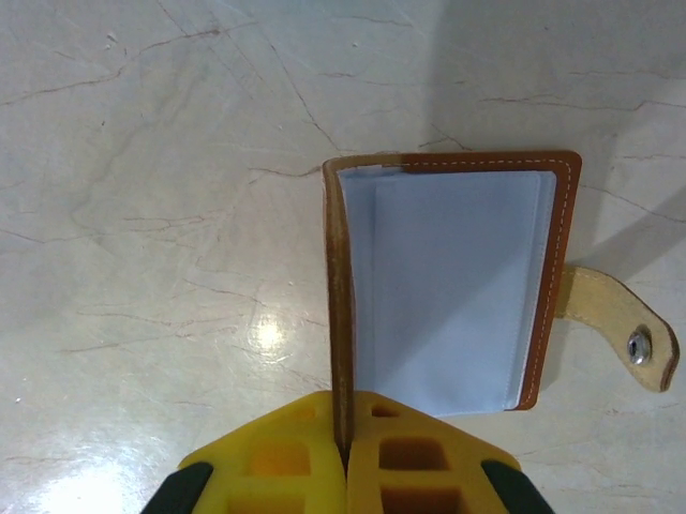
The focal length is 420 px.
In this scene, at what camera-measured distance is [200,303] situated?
16.8 centimetres

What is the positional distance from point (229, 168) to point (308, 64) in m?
0.044

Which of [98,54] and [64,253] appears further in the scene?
[64,253]

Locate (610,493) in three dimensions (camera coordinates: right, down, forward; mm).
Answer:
(124, 107, 190)

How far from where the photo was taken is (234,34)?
133 mm

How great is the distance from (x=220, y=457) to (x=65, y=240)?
137 millimetres

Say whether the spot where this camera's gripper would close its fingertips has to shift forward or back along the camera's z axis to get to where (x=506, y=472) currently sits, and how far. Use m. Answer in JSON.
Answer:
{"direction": "back", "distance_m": 0.034}

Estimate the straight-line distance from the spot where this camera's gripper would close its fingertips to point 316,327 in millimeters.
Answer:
77

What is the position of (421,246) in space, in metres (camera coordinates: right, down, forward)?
(0.029, -0.004, 0.145)

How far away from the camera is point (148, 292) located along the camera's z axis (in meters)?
0.168

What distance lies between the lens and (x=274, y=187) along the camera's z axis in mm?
150

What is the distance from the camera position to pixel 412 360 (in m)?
0.160

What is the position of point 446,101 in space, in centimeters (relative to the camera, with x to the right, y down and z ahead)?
(3.5, -5.1, 13.6)

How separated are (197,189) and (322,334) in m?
0.073

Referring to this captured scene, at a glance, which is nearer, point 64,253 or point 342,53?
point 342,53

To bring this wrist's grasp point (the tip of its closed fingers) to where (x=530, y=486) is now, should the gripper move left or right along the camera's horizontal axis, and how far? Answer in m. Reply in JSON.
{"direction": "right", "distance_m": 0.024}

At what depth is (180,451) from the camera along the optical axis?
0.197 m

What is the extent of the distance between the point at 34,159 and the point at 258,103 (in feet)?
0.282

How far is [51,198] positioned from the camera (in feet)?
0.514

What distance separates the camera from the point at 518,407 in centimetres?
17.0

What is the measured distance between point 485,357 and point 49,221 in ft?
0.572

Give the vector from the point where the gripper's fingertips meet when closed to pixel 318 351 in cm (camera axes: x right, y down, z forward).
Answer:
(-0.9, 0.3, 8.0)

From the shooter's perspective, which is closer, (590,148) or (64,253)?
(590,148)

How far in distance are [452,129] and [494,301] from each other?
6.3cm

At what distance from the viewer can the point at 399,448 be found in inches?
2.81
